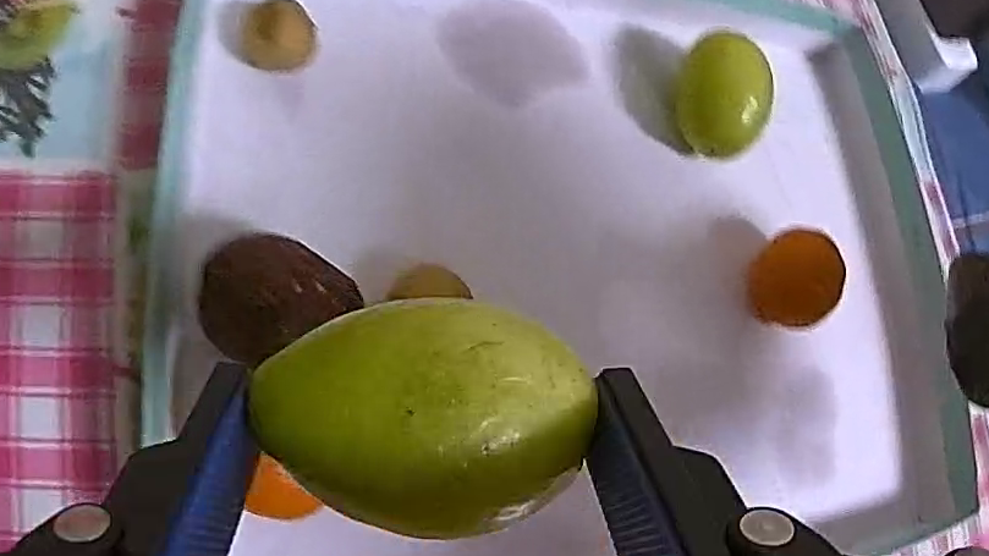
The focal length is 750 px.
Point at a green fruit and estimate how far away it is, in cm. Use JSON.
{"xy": [433, 417], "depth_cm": 9.3}
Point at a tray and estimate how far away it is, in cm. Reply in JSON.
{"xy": [473, 119], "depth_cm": 25.4}
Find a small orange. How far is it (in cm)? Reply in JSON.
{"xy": [276, 505], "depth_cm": 16.5}
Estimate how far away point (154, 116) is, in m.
0.23
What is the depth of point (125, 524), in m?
0.07
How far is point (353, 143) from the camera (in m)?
0.24
